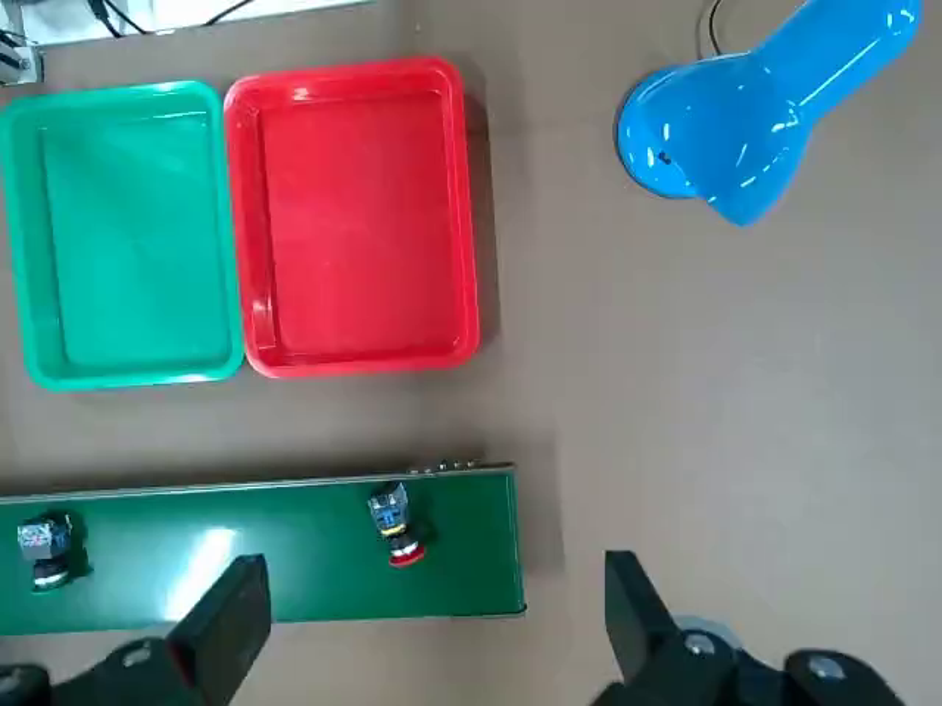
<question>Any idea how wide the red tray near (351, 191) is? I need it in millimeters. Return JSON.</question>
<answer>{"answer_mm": 258}</answer>
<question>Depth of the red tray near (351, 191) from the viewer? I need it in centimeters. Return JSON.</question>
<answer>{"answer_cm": 64.3}</answer>
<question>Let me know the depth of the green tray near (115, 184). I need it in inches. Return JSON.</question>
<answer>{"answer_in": 26.0}</answer>
